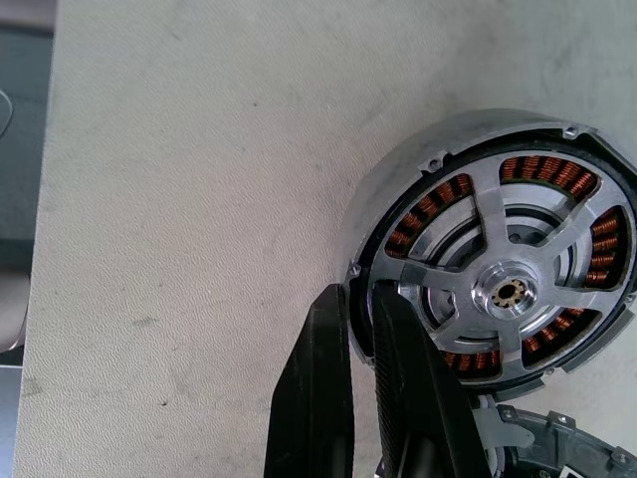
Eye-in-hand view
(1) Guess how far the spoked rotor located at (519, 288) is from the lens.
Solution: 3.9 in.
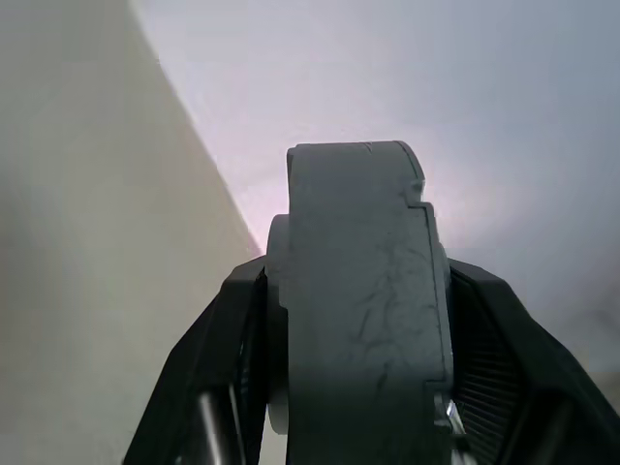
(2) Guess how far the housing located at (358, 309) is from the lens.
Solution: 2.7 in.
